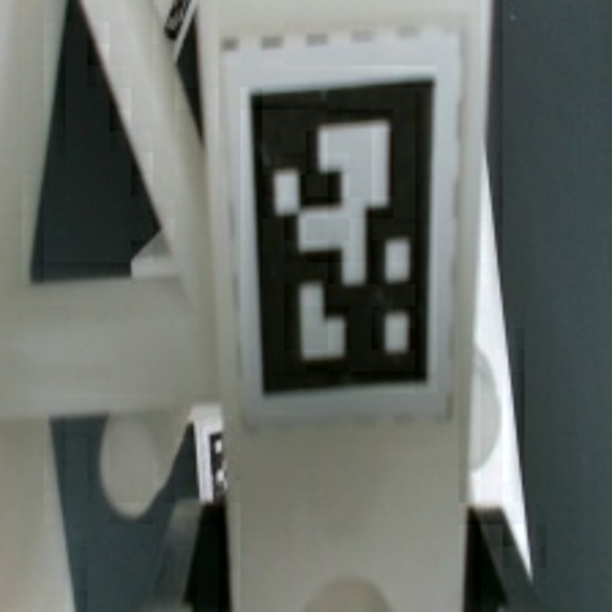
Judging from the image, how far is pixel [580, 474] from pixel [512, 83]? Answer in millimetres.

~118 mm

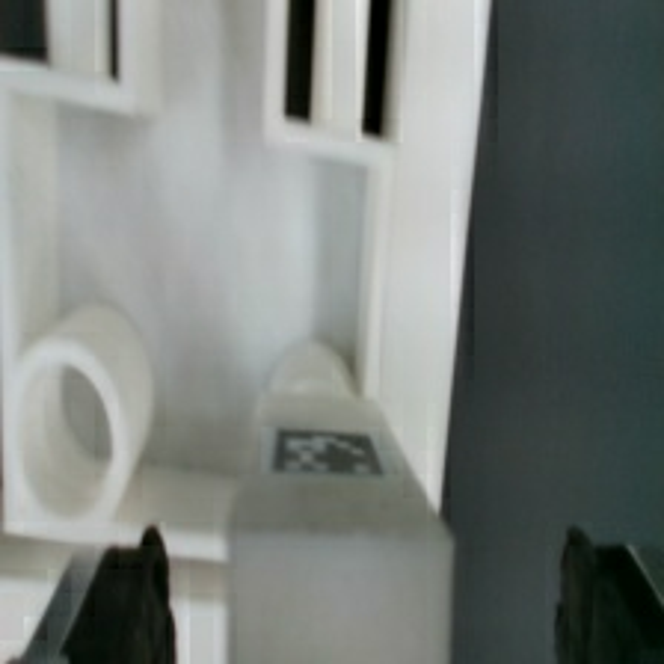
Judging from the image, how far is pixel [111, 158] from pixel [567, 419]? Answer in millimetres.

~163 mm

